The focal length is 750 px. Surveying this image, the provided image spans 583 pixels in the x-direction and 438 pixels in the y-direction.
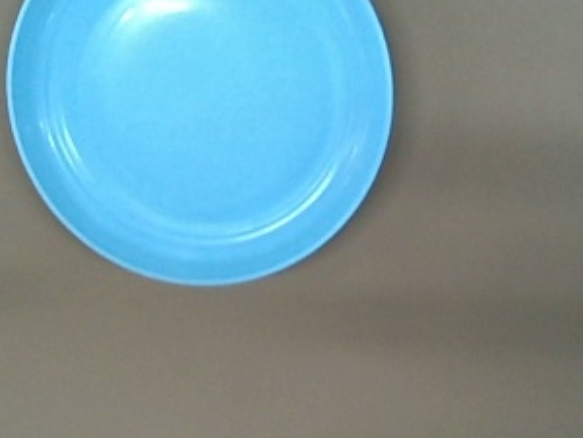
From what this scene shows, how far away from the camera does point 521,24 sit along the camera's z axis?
403 mm

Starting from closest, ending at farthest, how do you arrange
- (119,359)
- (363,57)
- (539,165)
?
1. (363,57)
2. (539,165)
3. (119,359)

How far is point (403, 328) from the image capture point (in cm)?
44.9

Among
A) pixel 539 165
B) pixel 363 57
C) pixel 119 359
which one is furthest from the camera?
pixel 119 359

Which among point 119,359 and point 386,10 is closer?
point 386,10

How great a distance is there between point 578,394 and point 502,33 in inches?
8.82

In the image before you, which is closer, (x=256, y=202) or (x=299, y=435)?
(x=256, y=202)

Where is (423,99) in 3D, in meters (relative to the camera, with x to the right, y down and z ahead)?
(0.072, -0.064, 0.414)

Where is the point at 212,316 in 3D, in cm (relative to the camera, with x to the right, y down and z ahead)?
(-4.8, 5.9, 44.7)

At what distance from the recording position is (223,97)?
407mm

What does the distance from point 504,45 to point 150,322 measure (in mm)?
255

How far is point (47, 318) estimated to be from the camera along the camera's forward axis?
0.447 meters

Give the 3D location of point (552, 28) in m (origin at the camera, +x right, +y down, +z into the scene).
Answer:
(0.138, -0.101, 0.403)

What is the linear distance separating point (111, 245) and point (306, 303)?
118 mm

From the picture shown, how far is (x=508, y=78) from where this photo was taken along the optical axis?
1.346ft

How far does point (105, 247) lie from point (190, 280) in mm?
51

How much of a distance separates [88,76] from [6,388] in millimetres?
203

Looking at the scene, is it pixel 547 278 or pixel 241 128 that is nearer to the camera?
pixel 241 128

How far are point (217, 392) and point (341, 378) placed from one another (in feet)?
0.253

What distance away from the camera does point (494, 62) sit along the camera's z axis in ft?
1.339

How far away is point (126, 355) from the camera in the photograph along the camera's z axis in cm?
45.3

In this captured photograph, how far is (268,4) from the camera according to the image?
15.50 inches

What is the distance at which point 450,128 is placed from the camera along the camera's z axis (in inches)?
16.44
